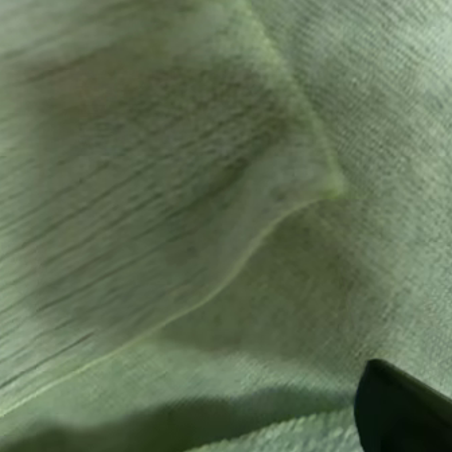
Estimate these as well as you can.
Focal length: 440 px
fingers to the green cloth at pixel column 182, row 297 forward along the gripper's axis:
4 centimetres
